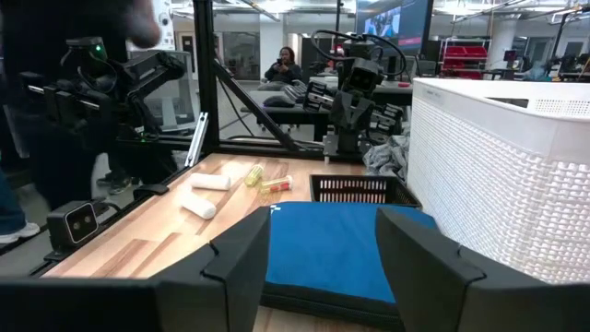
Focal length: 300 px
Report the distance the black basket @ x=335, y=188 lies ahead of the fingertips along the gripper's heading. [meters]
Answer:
0.390 meters
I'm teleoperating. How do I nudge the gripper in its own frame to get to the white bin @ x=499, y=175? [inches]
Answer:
right 5.5 inches, down 1.0 inches, forward 4.2 inches
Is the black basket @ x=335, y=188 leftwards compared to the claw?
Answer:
no
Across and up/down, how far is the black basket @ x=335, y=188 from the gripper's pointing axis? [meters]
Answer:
right 0.059 meters, down 0.166 meters
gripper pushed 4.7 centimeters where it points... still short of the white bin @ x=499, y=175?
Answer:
yes
